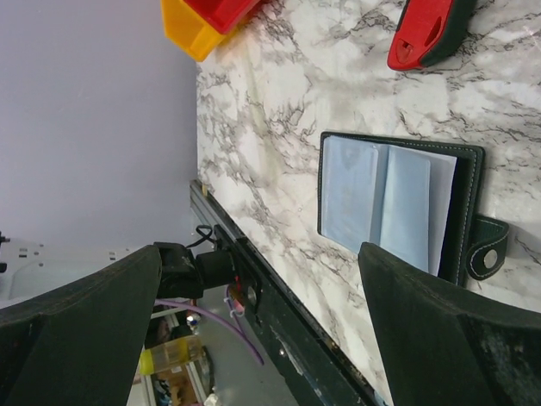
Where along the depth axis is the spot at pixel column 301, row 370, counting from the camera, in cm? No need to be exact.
Approx. 43 cm
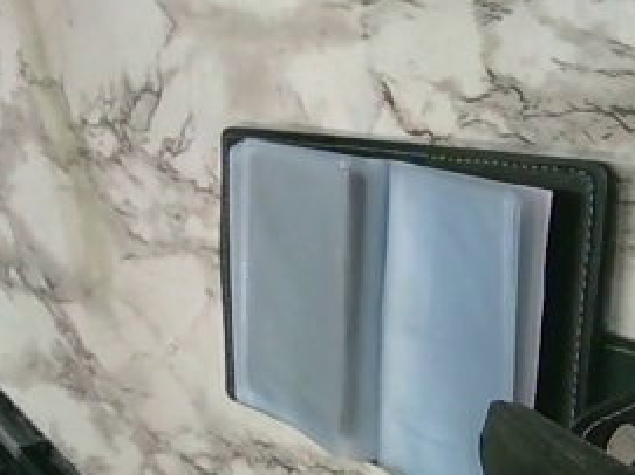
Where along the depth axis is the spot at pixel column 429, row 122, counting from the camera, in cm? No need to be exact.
Approx. 26 cm
